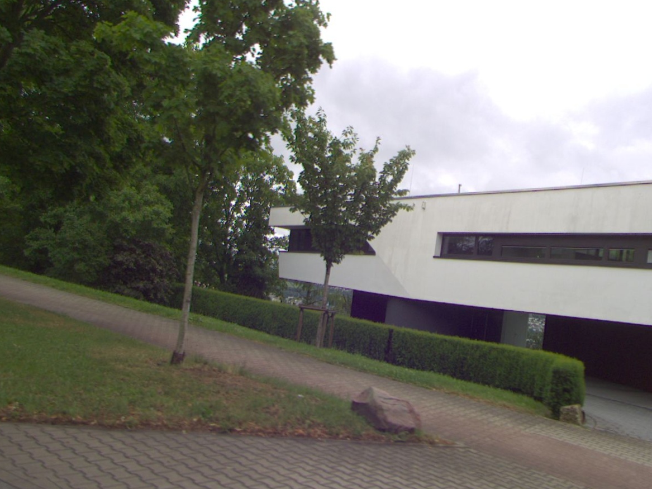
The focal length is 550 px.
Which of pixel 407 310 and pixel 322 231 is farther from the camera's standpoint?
pixel 407 310

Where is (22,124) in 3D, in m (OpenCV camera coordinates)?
(-5.02, -1.91, 9.81)

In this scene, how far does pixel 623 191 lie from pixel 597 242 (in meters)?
1.87

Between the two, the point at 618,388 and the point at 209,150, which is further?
the point at 618,388

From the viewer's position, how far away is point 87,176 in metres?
10.2

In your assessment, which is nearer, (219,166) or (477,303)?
(219,166)

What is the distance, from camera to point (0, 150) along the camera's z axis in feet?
35.5

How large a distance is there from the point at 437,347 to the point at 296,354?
6079mm

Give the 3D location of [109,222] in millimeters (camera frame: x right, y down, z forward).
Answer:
(-10155, -967, 27123)

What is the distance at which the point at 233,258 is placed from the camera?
40.7 meters

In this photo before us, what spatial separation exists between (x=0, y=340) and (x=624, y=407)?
50.5 ft

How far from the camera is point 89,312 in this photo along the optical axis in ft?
45.2

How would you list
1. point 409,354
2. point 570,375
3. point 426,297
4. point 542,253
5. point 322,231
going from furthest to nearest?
point 426,297, point 542,253, point 409,354, point 322,231, point 570,375

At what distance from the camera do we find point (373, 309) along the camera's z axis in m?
34.4

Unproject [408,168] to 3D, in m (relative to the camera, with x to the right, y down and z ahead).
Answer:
(2.19, -1.90, 14.44)

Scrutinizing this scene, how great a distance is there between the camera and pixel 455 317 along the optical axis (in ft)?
81.8

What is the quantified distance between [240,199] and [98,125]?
112ft

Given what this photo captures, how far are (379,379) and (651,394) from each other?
1479 centimetres

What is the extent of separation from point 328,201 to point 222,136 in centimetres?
703

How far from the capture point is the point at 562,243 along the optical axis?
19248mm

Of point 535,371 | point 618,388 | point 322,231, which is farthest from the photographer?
point 618,388

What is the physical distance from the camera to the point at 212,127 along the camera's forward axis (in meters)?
7.19

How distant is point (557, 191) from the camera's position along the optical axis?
19.4 meters
